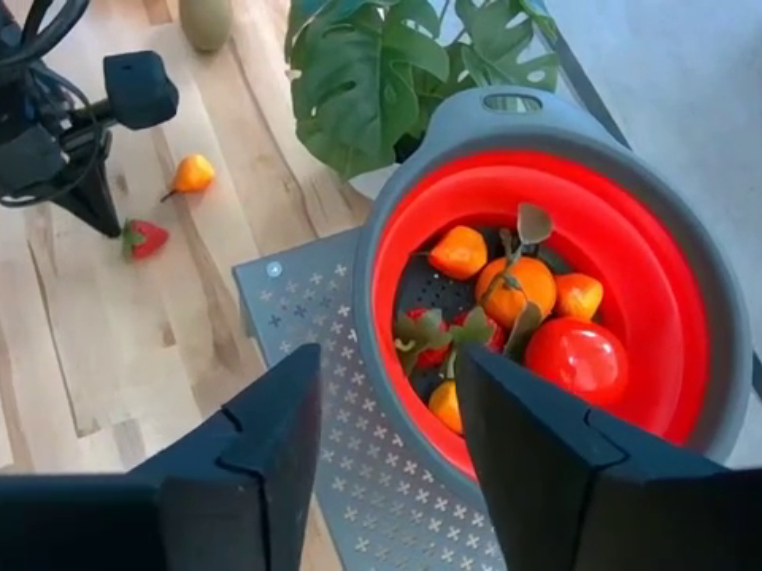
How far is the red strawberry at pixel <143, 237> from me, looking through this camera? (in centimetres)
Looks like 42.7 cm.

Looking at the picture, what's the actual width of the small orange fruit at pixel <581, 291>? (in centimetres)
Maybe 2.7 cm.

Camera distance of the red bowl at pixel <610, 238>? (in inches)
I'd estimate 11.8 in.

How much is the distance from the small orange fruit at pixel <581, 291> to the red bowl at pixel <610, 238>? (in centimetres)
My estimate is 3.4 cm.

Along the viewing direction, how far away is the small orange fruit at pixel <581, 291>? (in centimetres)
Somewhere near 30.3 cm.

